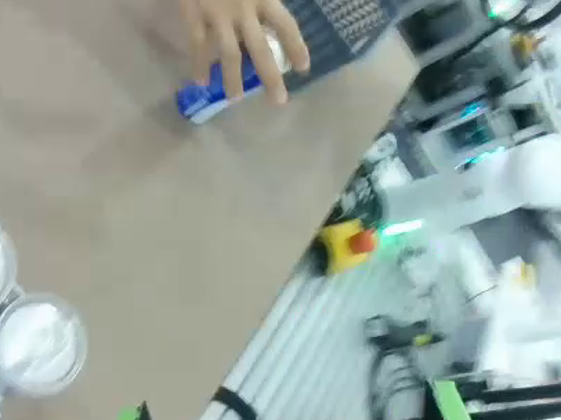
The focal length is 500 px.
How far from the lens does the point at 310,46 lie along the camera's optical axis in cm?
62.3

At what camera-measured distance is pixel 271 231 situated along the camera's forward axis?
601 mm

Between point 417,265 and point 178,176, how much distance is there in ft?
2.095

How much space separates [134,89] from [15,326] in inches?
13.45

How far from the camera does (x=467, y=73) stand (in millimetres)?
2726

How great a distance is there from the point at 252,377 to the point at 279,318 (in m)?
0.109

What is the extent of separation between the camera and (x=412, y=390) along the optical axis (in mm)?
948

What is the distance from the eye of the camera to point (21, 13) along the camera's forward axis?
0.443 meters

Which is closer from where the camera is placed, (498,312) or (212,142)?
(212,142)

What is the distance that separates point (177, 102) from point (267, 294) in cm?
24.3

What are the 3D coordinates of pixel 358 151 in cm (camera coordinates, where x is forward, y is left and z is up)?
(78.3, -12.3, 9.4)

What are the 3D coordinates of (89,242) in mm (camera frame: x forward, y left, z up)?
(435, 176, -27)

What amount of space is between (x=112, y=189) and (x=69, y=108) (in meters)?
0.093

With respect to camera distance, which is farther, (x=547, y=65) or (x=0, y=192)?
(x=547, y=65)

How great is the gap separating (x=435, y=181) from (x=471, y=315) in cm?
48.9

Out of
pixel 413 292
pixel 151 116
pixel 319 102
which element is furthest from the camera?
pixel 413 292

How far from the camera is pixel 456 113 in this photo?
2765 mm

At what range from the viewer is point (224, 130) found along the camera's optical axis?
593 mm

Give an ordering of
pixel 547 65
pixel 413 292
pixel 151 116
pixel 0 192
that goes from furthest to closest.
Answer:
pixel 547 65 > pixel 413 292 > pixel 151 116 > pixel 0 192

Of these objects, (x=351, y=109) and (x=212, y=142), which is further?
(x=351, y=109)

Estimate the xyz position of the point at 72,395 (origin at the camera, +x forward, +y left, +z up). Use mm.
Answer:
(378, 178, -154)

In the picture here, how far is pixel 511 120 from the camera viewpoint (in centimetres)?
290.1

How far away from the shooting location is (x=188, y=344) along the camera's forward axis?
0.475m
